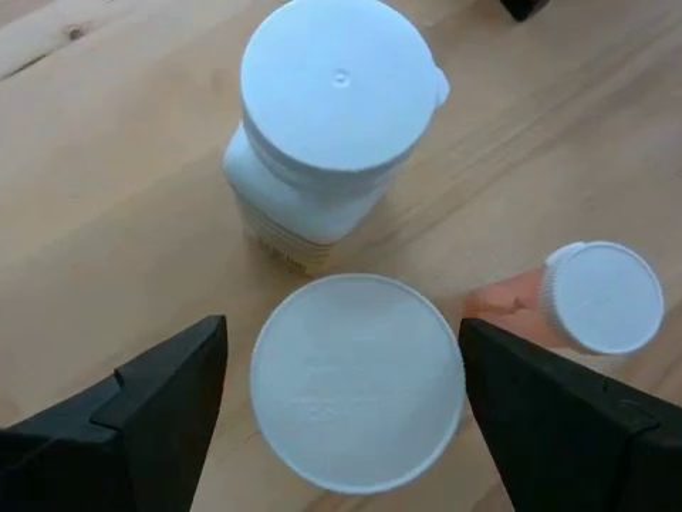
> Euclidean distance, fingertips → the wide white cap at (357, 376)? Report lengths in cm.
about 1.8 centimeters
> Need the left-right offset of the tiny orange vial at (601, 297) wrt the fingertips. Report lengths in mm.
56 millimeters to the right
